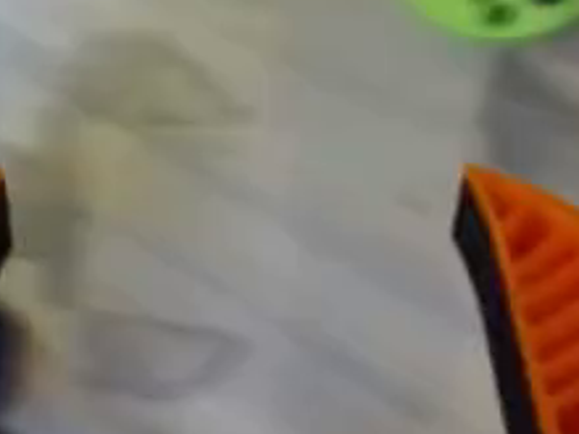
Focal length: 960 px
**At what distance from the camera does the surface at <75, 224> appear?**
The depth is 52.2 cm.

**distance camera the surface at <32, 380>**
It's about 58.0 cm away.

**What depth would a depth sensor at the camera report for the surface at <261, 324>?**
Its depth is about 46.2 cm.

**If I'm looking through this camera, how far away is the surface at <448, 64>?**
That's 36.4 cm.

**What's the range from the camera to the surface at <180, 9>?**
Somewhere near 43.7 cm.

**the surface at <290, 324> further than 20 cm from cam
(Y/N)**
Y.

